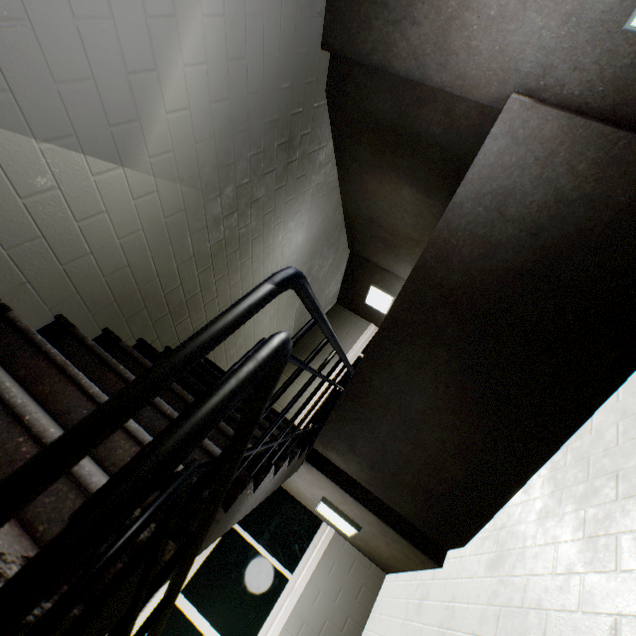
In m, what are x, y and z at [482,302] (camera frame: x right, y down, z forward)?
(1.17, -0.11, 2.26)

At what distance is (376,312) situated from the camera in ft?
20.9

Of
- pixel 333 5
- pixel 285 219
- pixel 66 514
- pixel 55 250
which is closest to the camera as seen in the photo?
pixel 66 514

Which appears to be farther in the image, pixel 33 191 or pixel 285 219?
pixel 285 219

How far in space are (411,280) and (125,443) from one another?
2047 millimetres

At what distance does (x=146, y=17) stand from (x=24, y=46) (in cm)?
56

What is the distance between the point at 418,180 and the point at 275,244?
1.61 meters

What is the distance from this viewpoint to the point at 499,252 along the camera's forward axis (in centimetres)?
216

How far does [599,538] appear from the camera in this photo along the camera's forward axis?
1.54 m

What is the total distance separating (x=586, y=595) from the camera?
1431 millimetres

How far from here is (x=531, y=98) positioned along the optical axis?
6.61ft

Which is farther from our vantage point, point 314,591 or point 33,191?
point 314,591

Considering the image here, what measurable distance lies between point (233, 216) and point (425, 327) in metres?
1.83

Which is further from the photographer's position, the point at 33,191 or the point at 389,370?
the point at 389,370

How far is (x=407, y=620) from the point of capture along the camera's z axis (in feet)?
9.21

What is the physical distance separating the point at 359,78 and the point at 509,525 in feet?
11.9

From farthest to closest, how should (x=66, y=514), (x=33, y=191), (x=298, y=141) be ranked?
(x=298, y=141) > (x=33, y=191) > (x=66, y=514)

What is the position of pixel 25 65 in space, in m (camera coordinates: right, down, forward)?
(-1.14, -0.99, 1.24)

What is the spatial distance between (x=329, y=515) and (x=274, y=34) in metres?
4.51

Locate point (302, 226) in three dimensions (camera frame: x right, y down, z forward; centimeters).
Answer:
(-19, -111, 383)

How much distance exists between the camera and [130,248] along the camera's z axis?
6.73 feet

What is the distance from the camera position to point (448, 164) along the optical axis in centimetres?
275

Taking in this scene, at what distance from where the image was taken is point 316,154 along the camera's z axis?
129 inches
